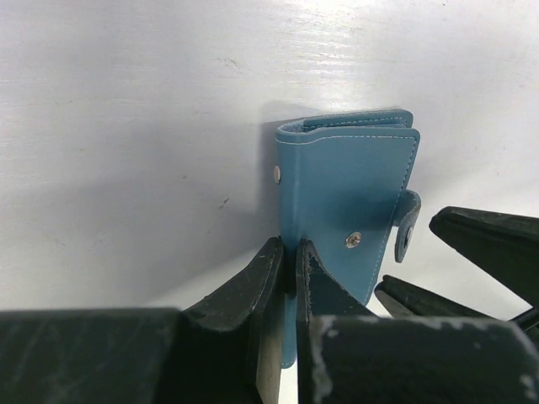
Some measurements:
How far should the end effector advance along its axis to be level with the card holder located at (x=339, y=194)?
About 0.018 m.
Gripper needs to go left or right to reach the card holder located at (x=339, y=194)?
Right.
